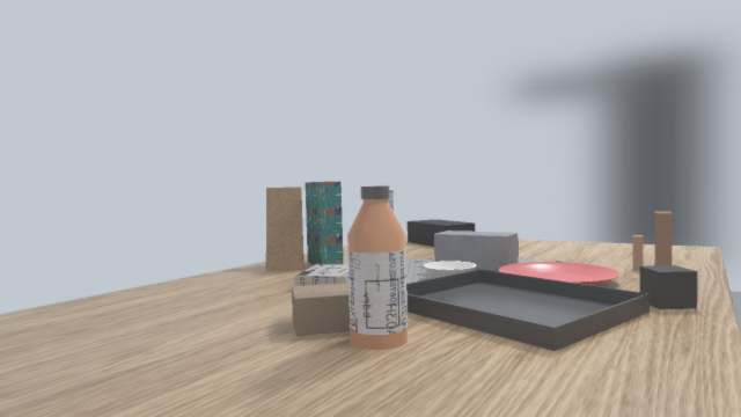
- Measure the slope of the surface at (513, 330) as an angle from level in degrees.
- Approx. 90 deg
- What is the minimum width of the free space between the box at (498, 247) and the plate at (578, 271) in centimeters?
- Approx. 1.5 cm
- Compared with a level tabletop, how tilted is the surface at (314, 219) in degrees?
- Approx. 90 deg
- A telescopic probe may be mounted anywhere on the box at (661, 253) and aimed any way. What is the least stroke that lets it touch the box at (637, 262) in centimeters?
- Approx. 1.8 cm
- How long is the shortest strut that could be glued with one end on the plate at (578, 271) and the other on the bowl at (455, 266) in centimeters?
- Approx. 3.7 cm
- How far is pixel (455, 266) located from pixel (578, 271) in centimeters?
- Approx. 20.7 cm
